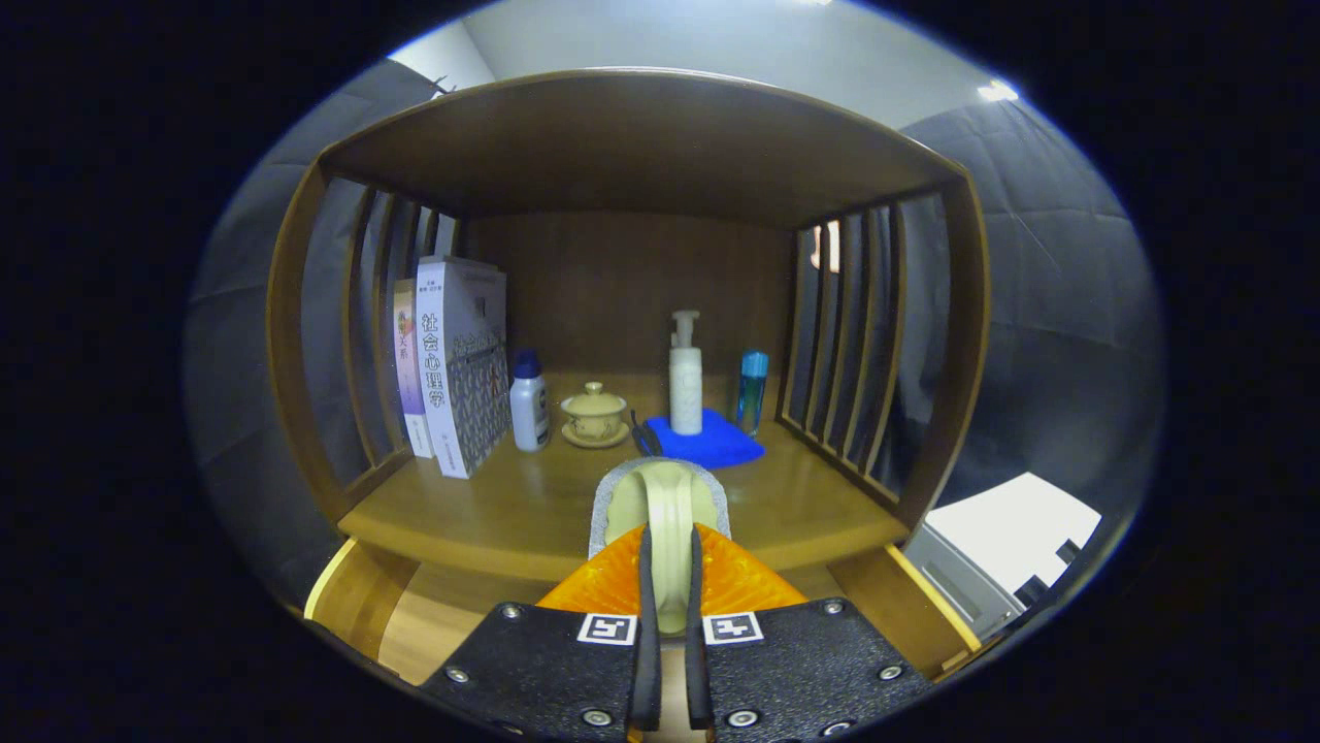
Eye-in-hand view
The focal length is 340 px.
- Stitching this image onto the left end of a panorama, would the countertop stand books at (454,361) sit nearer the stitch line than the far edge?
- No.
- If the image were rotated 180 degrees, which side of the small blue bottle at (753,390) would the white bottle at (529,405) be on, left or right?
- Right.
